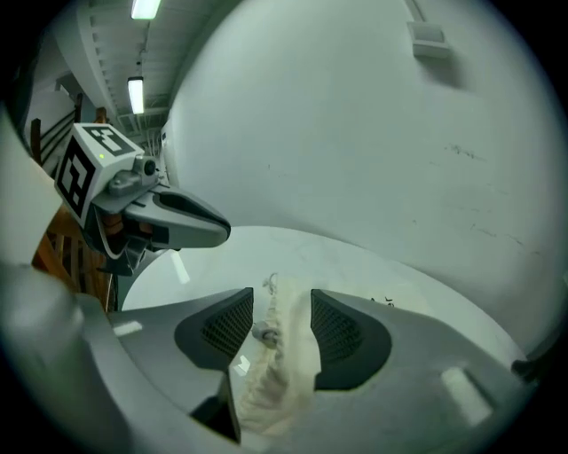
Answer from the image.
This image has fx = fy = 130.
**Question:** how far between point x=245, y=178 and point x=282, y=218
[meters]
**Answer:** 0.289 m

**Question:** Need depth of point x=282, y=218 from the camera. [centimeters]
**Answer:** 55.5 cm

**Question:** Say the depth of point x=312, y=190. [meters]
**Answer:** 0.416 m

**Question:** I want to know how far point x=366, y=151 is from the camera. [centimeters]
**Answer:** 27.2 cm

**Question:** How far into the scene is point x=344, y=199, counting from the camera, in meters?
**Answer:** 0.358 m

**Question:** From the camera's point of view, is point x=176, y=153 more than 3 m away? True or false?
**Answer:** false

